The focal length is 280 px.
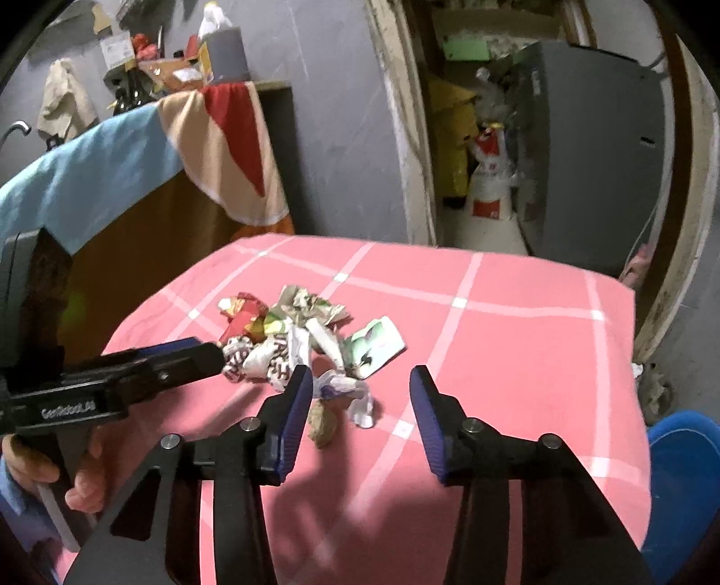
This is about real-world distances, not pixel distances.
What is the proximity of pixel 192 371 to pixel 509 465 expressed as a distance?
0.469 feet

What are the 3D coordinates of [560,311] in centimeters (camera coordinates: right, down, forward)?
(13.7, 0.8, 15.1)

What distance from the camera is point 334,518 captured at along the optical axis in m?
0.097

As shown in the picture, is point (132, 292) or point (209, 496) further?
point (132, 292)

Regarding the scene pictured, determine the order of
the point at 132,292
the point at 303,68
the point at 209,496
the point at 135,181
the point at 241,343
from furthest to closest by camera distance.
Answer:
the point at 303,68, the point at 132,292, the point at 135,181, the point at 241,343, the point at 209,496

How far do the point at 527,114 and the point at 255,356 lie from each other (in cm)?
114.5

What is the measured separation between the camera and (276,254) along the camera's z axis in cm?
28.6

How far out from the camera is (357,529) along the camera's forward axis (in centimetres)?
9.1

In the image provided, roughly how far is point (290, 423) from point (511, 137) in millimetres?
1466

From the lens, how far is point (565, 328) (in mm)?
139

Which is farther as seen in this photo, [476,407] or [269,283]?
[269,283]

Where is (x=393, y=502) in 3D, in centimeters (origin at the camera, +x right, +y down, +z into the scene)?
(1.6, 9.1, 9.9)

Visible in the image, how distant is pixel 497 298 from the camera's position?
0.608ft

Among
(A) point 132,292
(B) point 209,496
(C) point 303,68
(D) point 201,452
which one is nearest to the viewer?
(D) point 201,452

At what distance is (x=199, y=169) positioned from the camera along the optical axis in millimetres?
325

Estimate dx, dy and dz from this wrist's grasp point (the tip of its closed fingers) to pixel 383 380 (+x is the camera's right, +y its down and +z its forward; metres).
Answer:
(0.014, 0.011, 0.029)

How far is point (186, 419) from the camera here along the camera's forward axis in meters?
0.149

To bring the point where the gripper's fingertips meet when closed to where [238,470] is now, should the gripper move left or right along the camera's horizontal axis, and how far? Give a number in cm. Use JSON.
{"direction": "left", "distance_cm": 3.1}

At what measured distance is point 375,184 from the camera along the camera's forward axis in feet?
1.803

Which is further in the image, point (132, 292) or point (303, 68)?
point (303, 68)

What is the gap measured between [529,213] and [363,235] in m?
0.760

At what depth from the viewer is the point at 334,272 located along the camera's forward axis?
9.89 inches

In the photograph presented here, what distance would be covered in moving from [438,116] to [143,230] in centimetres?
133.7

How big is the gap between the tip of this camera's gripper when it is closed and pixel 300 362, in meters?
0.032

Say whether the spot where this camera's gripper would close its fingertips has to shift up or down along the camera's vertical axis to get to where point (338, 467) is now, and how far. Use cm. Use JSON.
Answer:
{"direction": "down", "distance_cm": 4.7}

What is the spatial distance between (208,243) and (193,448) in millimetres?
376

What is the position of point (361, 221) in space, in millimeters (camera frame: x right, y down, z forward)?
(9, -180, 622)
